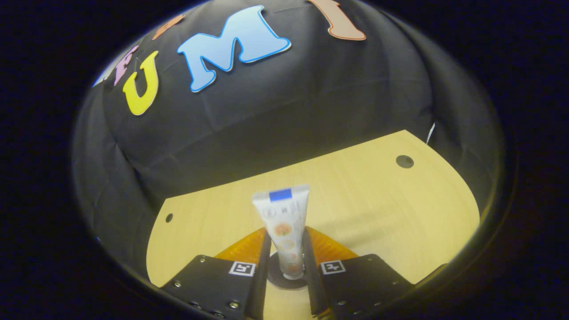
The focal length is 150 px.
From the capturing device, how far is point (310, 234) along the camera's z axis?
12.4cm

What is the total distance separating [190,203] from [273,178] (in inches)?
12.08

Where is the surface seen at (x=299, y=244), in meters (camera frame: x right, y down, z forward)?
(0.017, 0.072, 0.118)

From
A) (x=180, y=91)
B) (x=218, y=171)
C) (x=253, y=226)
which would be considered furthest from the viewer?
(x=218, y=171)

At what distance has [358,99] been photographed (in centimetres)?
36.6

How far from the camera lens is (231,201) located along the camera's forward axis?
387mm

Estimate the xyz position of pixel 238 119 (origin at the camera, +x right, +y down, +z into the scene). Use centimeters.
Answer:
(-13.6, -20.1, 43.3)

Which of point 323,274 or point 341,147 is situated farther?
point 341,147

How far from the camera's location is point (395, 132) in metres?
0.421

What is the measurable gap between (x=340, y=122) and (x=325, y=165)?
6.98 inches

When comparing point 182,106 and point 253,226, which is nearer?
point 253,226

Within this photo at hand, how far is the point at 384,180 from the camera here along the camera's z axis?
0.286 m

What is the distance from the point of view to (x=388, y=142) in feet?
1.260

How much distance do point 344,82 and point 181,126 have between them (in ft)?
1.969

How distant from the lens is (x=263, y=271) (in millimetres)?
72

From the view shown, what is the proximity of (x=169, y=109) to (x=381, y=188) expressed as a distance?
746 mm

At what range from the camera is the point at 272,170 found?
54.9 centimetres
